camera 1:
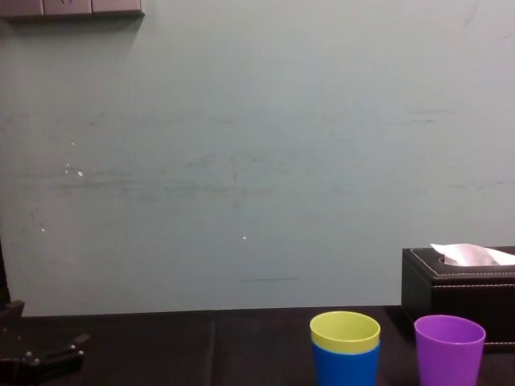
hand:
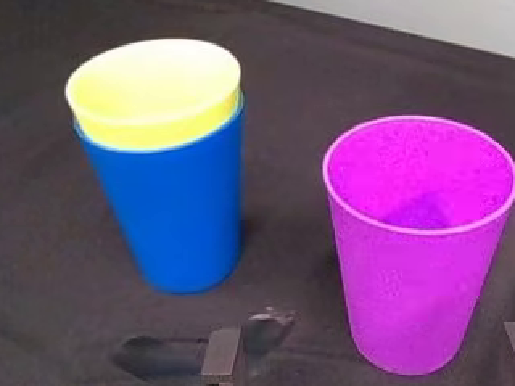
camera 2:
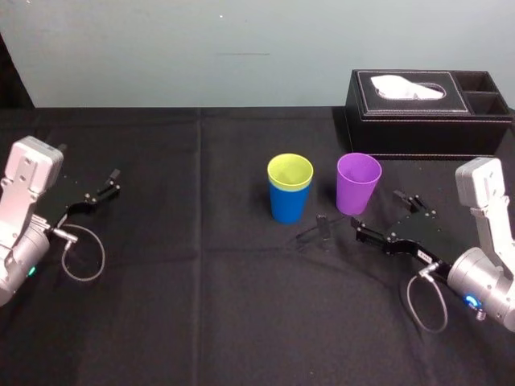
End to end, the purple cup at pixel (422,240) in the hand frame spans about nine centimetres.
